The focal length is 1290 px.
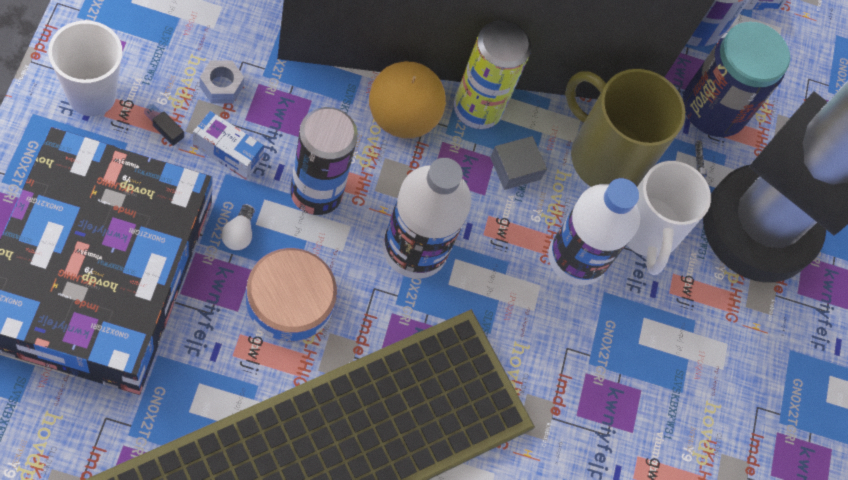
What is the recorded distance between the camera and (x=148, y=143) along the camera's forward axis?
4.230 ft

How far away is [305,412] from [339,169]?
22.7 centimetres

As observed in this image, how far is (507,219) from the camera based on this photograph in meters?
1.321

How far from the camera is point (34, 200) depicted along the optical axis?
1.181 meters

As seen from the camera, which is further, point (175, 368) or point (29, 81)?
point (29, 81)

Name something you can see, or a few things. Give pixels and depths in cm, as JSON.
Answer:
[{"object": "plug", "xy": [164, 124], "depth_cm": 128.4}, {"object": "nut", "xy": [221, 71], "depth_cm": 132.2}]

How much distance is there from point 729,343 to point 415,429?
1.118 feet

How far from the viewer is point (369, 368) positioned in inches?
47.90

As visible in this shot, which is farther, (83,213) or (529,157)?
(529,157)

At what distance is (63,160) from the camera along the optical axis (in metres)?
1.201

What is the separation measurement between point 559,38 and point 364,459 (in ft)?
1.499

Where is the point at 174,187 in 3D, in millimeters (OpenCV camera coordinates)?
(-233, -49, 1209)

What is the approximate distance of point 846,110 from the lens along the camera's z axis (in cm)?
109.2

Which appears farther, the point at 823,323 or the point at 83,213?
the point at 823,323

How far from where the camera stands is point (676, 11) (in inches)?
48.73

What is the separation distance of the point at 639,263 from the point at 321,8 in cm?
41.2

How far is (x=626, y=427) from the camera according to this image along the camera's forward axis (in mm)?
1253

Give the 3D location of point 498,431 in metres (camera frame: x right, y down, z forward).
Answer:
(0.070, 0.180, 1.213)
